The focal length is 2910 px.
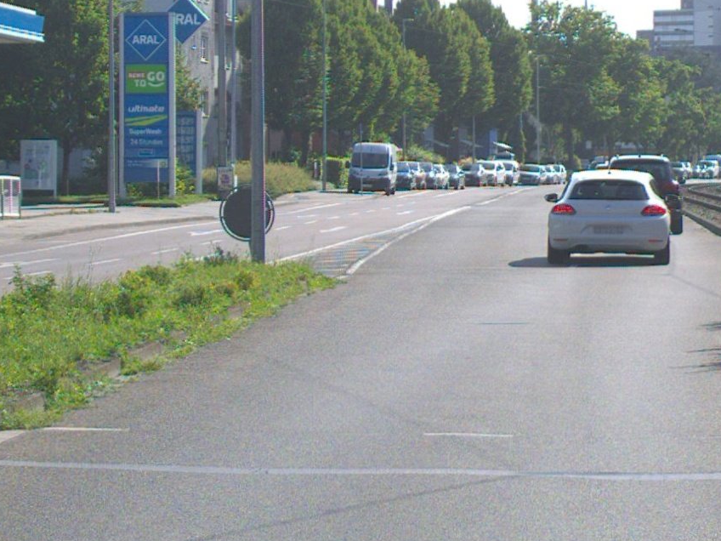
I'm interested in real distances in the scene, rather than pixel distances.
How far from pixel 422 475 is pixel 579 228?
28.1 meters

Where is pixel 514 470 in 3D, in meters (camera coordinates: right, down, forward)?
(0.75, 0.96, 14.11)

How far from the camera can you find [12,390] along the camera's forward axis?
1626cm

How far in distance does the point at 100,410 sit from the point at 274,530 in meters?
5.61

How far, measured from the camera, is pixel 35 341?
63.0 feet

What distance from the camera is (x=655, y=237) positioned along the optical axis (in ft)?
136

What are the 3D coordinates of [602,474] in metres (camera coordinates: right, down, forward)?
(1.17, 0.97, 14.03)

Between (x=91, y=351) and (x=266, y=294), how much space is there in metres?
8.78

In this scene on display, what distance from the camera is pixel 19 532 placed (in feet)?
38.4

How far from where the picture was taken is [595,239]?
1644 inches

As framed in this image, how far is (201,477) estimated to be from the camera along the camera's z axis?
1368 centimetres

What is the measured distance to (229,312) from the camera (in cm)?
2474

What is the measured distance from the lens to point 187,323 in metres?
23.0

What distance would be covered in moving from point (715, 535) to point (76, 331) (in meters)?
8.88

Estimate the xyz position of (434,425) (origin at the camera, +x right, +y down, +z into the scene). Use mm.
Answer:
(418, 861, 16300)

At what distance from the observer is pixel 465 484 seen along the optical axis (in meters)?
13.5

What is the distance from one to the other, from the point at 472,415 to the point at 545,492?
388 centimetres
